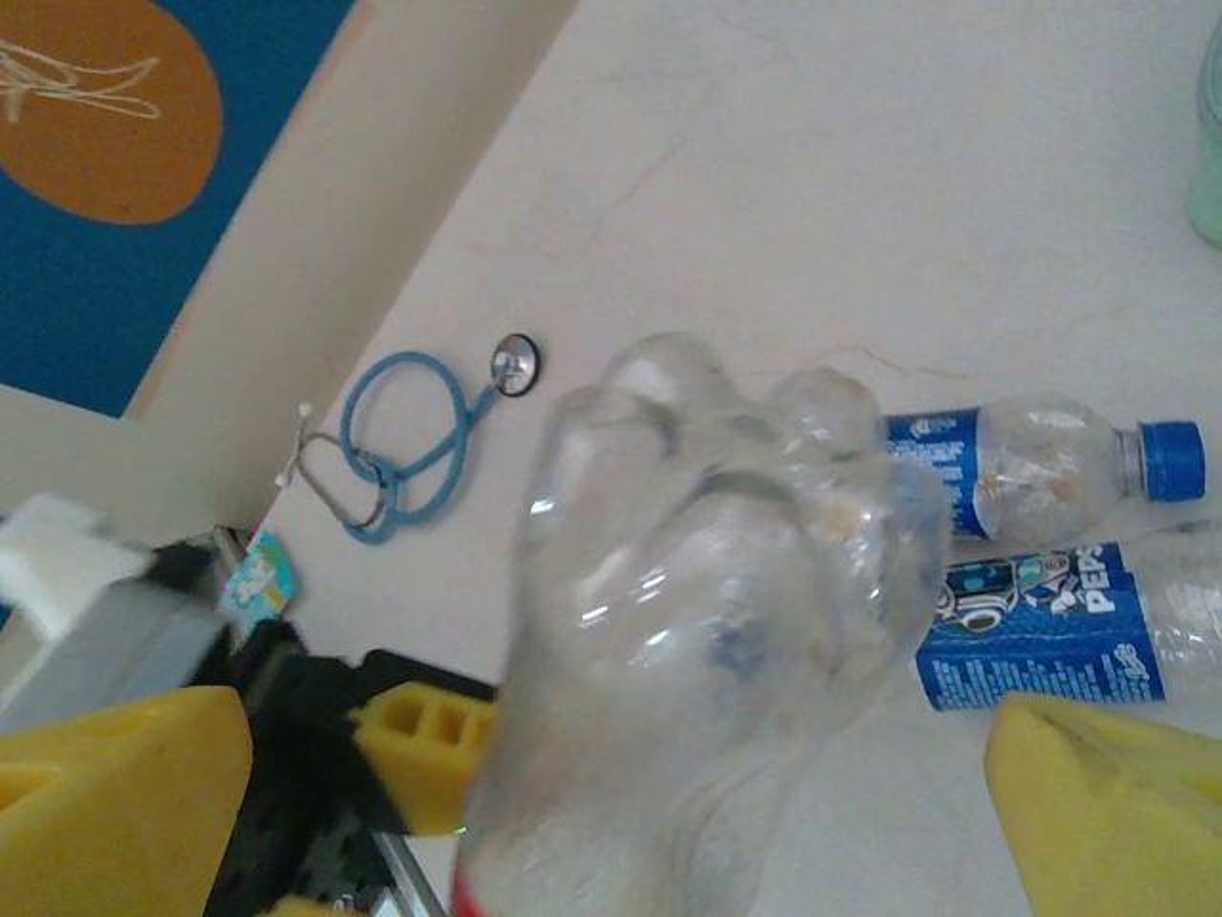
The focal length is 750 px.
To place the bottle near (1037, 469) at the stethoscope, which direction across the image would it travel, left or right? -> Left
Toward the bottle near (1037, 469), how far does the blue cap near (1173, 444) need to go in each camera direction: left/right, up/down, forward/back? -> 0.043 meters to the left, 0.009 meters down, 0.012 meters forward
Relative to the stethoscope, is the bottle farther from or closer to the camera? -> Closer
